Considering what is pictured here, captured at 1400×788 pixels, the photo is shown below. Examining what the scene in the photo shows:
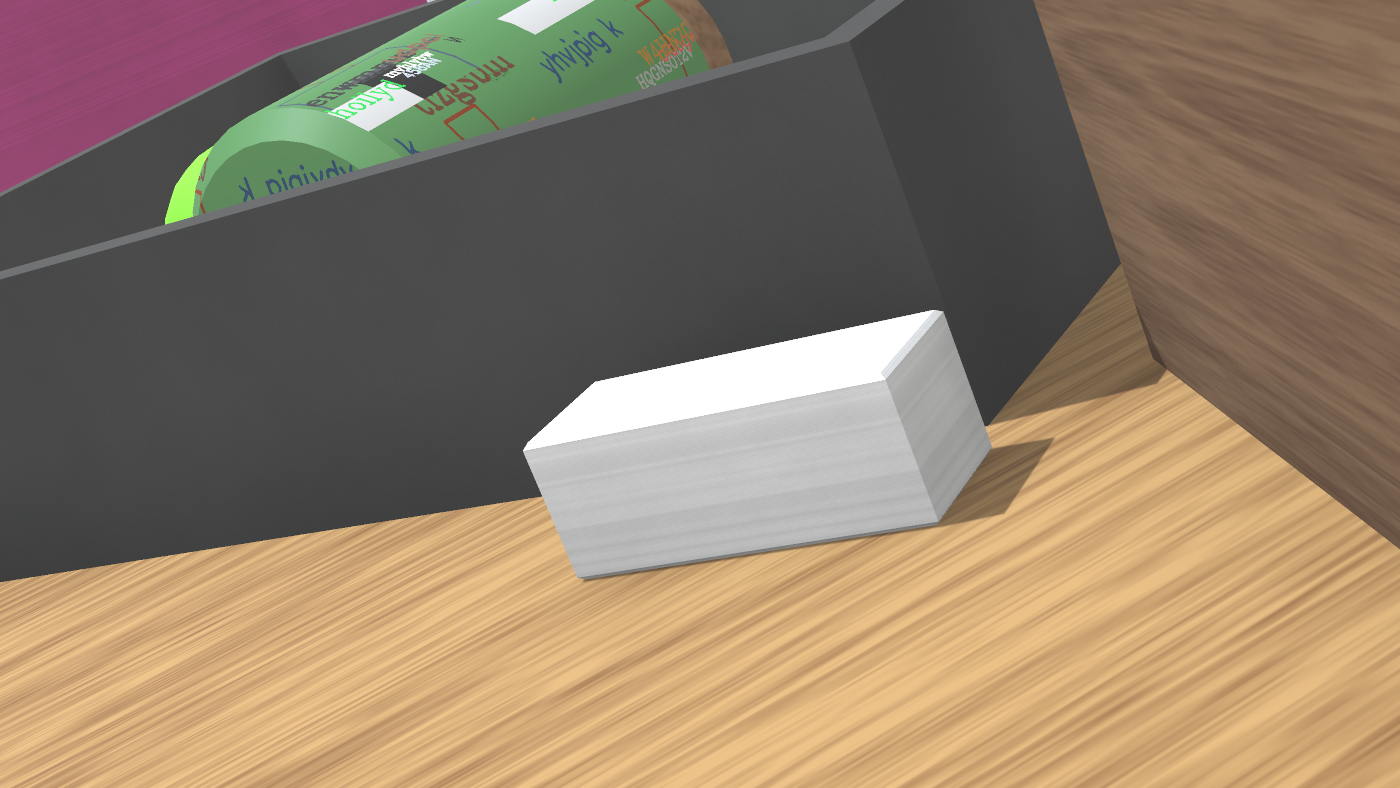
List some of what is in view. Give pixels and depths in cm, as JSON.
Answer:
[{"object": "block", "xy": [763, 449], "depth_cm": 37.5}]

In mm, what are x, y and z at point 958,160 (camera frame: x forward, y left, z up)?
(408, -48, 43)

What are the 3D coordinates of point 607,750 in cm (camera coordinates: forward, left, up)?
(33.4, 1.4, -5.4)

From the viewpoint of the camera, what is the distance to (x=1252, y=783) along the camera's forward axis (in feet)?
0.850

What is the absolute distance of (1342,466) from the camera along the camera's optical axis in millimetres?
310

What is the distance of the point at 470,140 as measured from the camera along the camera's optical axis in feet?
1.440

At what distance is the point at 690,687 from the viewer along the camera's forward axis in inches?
13.53

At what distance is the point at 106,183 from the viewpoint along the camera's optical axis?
29.45 inches

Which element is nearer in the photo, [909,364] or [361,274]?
[909,364]

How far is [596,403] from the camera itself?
40.5 centimetres

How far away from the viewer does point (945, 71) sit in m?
0.409

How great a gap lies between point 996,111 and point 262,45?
5.900ft

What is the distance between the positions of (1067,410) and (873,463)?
47mm

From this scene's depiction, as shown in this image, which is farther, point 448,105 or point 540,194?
point 448,105

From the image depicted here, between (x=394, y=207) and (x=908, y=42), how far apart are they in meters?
0.113

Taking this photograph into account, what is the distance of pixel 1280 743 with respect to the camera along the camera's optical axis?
0.869ft

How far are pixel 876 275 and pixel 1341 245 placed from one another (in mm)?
135

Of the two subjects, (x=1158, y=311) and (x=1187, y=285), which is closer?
(x=1187, y=285)
